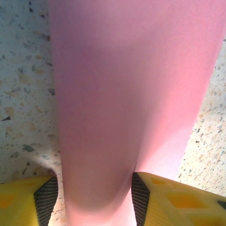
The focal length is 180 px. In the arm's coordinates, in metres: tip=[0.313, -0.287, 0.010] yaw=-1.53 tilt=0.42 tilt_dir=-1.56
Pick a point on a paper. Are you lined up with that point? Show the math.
Paper: at (136, 84)
Where the gripper would land: (91, 180)
Error right in the picture: about 0.021 m
Error up in the picture: about 0.048 m
Picture right, in the arm's axes = (cos(yaw), sin(yaw)) = (cos(-1.53), sin(-1.53)) = (0.041, -0.999)
Picture up, in the arm's axes = (-sin(yaw), cos(yaw)) = (0.999, 0.041)
Move = error right * picture right + error up * picture up = 0.021 * (0.041, -0.999) + 0.048 * (0.999, 0.041) = (0.049, -0.019) m
Goal = tip + move = (0.313, -0.287) + (0.049, -0.019) = (0.362, -0.306) m
Length of the move = sqrt(0.049^2 + (-0.019)^2) = 0.053 m
Lined up (within 0.02 m)? 0.053 >= 0.02, so no
